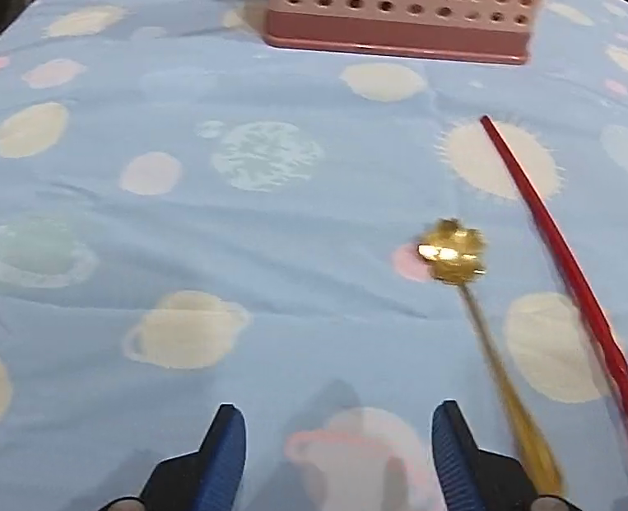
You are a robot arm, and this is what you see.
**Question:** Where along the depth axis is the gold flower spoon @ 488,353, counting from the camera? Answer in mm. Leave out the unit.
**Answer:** 181

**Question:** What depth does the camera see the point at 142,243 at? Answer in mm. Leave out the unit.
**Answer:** 204

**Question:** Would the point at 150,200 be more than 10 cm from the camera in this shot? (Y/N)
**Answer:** Y

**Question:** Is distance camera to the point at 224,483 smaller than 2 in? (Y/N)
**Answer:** N

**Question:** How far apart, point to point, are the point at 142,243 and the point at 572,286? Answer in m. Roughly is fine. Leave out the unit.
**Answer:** 0.19

